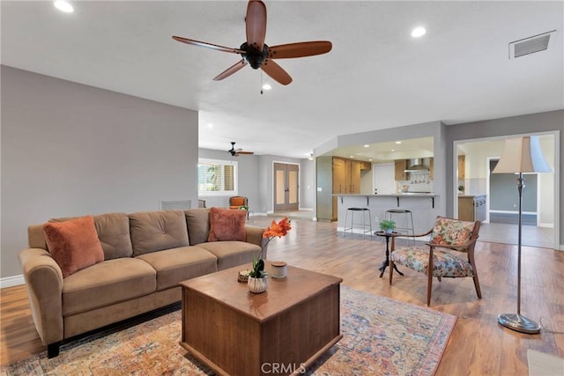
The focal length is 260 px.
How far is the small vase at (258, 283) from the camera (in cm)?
170.6
